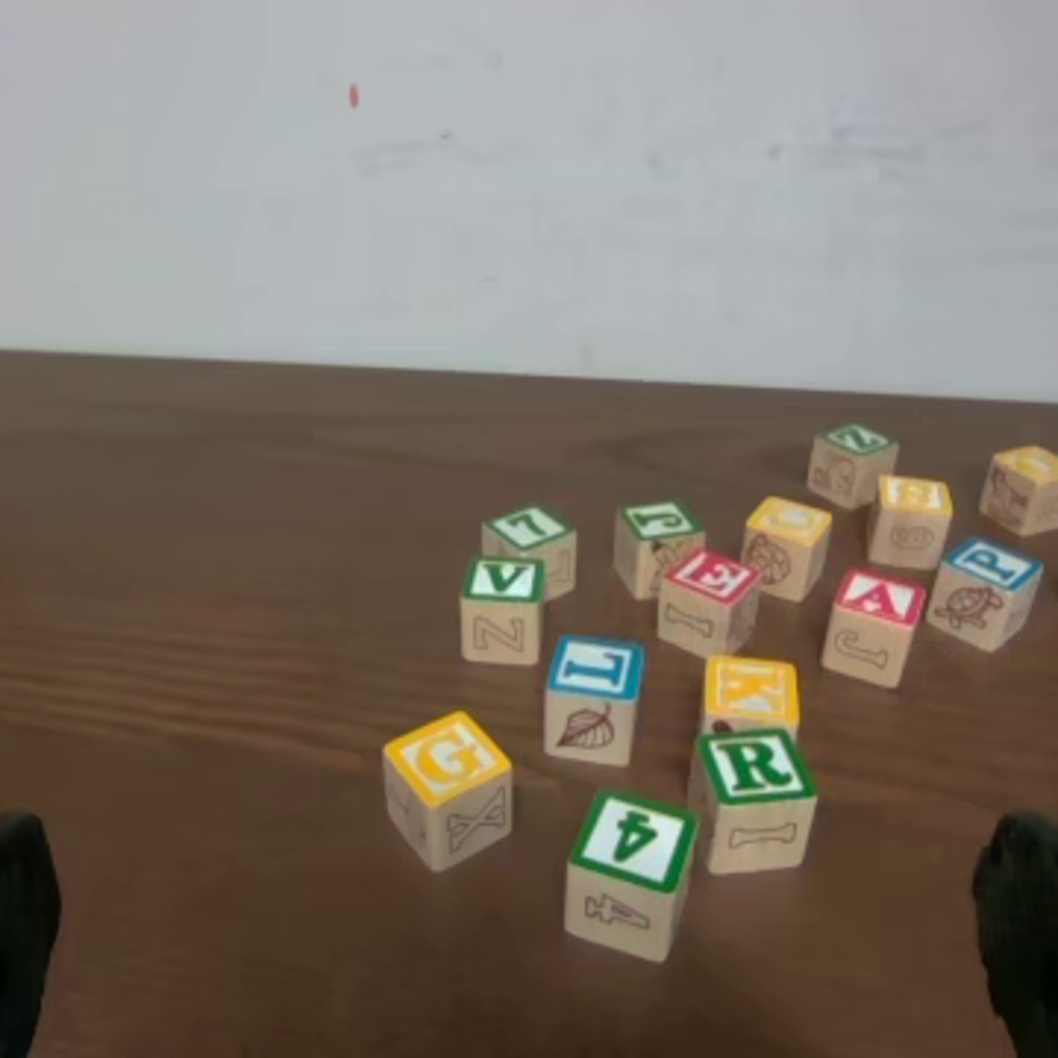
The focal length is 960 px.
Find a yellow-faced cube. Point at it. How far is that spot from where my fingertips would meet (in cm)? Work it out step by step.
Where the fingertips would meet: at (499, 868), depth ≈ 9.5 cm
Yellow-faced cube: at (1035, 480), depth ≈ 43.8 cm
Forward = object depth - fingertip depth = 43.8 - 9.5 = 34.3 cm
Right of the fingertips ≈ 24.4 cm
Down from the fingertips ≈ -5.7 cm
Total distance = √(forward² + right² + down²) = √(34.3² + 24.4² + (-5.7)²) = 42.5 cm
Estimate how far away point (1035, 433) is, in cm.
54.5
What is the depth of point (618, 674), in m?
0.32
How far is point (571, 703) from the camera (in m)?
0.32
